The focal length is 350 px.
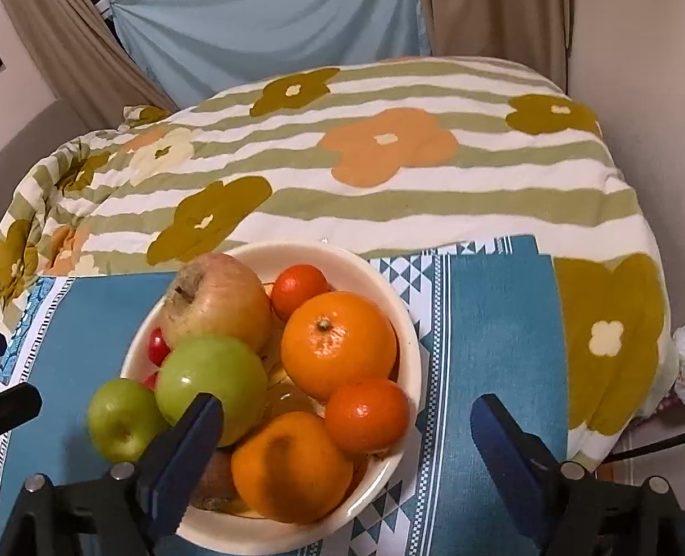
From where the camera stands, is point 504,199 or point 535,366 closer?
point 535,366

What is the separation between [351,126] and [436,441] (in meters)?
0.709

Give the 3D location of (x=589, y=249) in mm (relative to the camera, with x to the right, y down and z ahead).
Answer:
(350, -49, 397)

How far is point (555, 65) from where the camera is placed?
33.12 inches

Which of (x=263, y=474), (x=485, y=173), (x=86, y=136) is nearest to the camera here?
(x=263, y=474)

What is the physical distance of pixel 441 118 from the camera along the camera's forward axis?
678 mm

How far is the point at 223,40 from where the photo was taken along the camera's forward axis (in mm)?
1150

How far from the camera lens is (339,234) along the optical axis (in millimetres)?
552

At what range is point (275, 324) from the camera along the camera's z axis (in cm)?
21.4

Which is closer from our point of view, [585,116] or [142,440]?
[142,440]

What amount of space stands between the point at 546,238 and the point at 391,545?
444 mm

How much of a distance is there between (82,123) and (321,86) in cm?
132.6

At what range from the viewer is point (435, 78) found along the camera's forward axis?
787mm

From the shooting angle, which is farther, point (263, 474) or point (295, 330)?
point (295, 330)

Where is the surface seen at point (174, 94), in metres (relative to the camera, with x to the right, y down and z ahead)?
(-0.813, -0.915, 1.367)

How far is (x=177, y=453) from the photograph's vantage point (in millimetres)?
72

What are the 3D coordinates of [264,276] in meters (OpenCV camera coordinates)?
(-0.057, -0.002, 0.247)

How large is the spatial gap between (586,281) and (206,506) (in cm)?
47.1

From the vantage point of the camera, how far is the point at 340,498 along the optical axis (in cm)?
12.7

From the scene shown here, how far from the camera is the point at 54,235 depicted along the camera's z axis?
818 mm

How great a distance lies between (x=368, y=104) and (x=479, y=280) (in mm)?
709

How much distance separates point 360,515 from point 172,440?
0.124 m

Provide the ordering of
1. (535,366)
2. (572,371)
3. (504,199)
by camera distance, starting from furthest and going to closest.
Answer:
1. (504,199)
2. (572,371)
3. (535,366)
